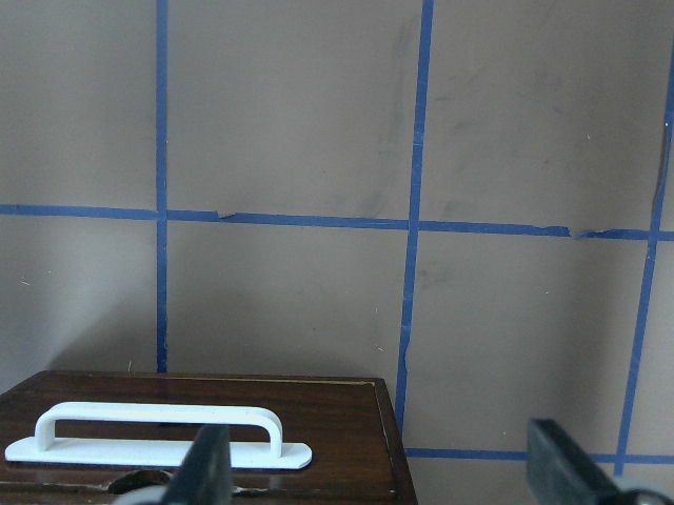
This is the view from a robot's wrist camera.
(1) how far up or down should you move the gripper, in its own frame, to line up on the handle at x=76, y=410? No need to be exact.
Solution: The up/down move of the end effector in its own frame that lines it up with the handle at x=76, y=410 is 0.06 m down.
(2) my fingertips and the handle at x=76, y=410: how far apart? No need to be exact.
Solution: From the end effector fingertips to the handle at x=76, y=410 it is 0.26 m.
